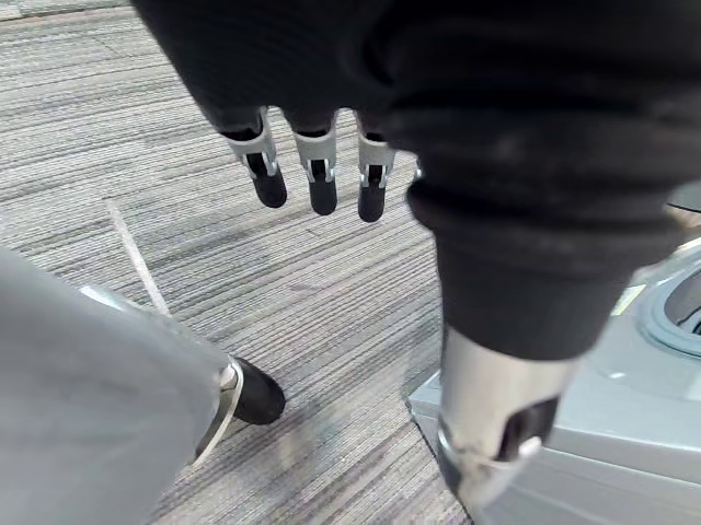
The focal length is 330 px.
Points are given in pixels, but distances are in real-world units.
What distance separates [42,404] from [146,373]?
42 millimetres

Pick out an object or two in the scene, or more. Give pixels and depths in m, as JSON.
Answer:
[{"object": "grey washing machine", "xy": [624, 438], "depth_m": 0.257}]

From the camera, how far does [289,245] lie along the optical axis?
54.7 centimetres

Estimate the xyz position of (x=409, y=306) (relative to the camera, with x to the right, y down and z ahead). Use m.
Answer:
(0.091, 0.065, 0.604)

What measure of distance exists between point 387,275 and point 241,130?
0.517 meters

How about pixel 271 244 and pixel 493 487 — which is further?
pixel 271 244

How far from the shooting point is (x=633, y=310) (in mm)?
423

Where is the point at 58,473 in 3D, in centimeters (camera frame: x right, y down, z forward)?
(-10.0, 6.8, 10.9)

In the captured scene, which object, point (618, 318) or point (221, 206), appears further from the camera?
point (221, 206)

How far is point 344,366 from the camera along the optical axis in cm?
53.2

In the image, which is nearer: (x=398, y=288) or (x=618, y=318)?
(x=618, y=318)

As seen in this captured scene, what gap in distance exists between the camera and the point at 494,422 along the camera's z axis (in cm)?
6.5

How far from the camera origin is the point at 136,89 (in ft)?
1.700

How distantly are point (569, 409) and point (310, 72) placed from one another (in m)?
0.376

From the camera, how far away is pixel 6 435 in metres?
0.097

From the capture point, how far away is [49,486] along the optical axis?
4.17 inches

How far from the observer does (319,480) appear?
47.8 cm

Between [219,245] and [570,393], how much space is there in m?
0.489
